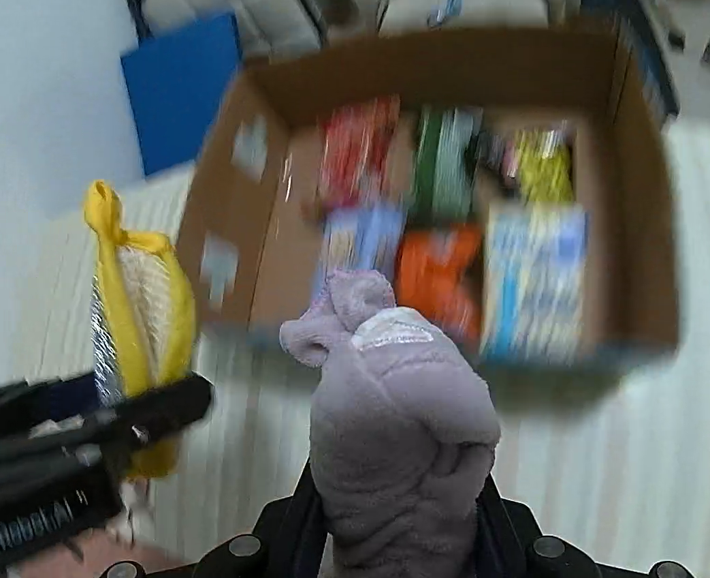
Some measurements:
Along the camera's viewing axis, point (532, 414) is 26.4 cm out.
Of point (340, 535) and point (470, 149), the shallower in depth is point (340, 535).
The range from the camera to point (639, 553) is 19.9 cm.
